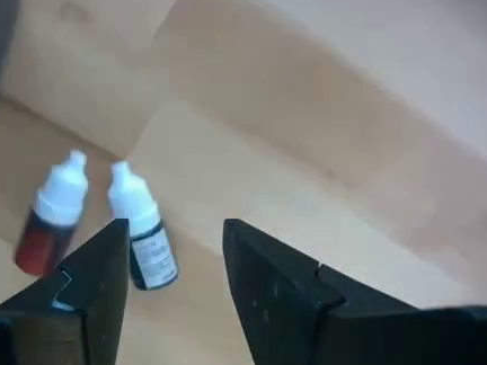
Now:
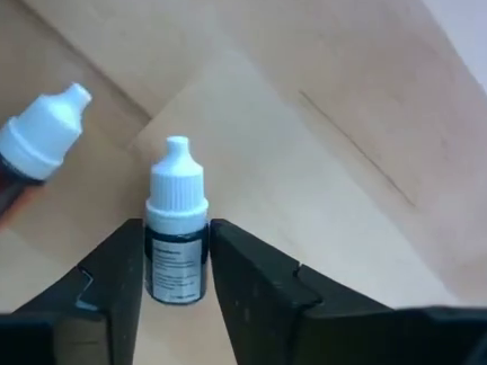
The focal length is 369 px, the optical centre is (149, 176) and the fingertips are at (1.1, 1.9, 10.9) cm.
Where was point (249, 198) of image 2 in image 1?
[209, 198]
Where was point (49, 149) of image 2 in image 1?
[70, 202]
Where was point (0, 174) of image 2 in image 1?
[45, 230]
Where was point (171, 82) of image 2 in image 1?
[130, 131]
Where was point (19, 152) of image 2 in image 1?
[52, 211]
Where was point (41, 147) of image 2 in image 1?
[64, 203]
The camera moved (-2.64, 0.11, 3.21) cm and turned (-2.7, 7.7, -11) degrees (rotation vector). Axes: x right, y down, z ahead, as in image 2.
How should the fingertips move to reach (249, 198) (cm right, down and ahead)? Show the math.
Same point in image 1: (209, 198)
Lens distortion: small
With the camera's turn undone = (209, 198) rotated by (2.7, -7.7, 11) degrees = (156, 187)
Shift in x = 156 - 249 = -93 px
Pixels from centre = 156 - 149 = 7 px
Depth = (focal length * move right - pixels from centre * move ahead) / shift = (369 * (-2.64) - 7 * 3.21) / (-93) = (-974.16 - 22.47) / (-93) = -996.63 / (-93) = 10.7 cm
Right of the camera = (x - centre x) * depth / focal length = (249 - 149) * 10.7 / 369 = 2.9 cm
Down from the camera = (y - centre y) * depth / focal length = (198 - 176) * 10.7 / 369 = 0.6 cm
From the fingertips = (right, down, depth) - fingertips = (2.9, 0.6, 10.7) - (1.1, 1.9, 10.9) = (1.8, -1.3, -0.2) cm
Would closing now pinch that exact spot? maybe
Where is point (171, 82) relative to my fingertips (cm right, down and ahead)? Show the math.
Same point in image 1: (130, 131)
Lens distortion: small
With the camera's turn undone = (130, 131) rotated by (2.7, -7.7, 11) degrees = (91, 105)
Shift in x = 91 - 171 = -80 px
Pixels from centre = 91 - 149 = -58 px
Depth = (focal length * move right - pixels from centre * move ahead) / shift = (369 * (-2.64) - (-58) * 3.21) / (-80) = (-974.16 - (-186.18)) / (-80) = -787.98 / (-80) = 9.8 cm
Right of the camera = (x - centre x) * depth / focal length = (171 - 149) * 9.8 / 369 = 0.6 cm
Down from the camera = (y - centre y) * depth / focal length = (82 - 176) * 9.8 / 369 = -2.5 cm
From the fingertips = (right, down, depth) - fingertips = (0.6, -2.5, 9.8) - (1.1, 1.9, 10.9) = (-0.5, -4.4, -1.1) cm
Would closing now pinch that exact spot? no
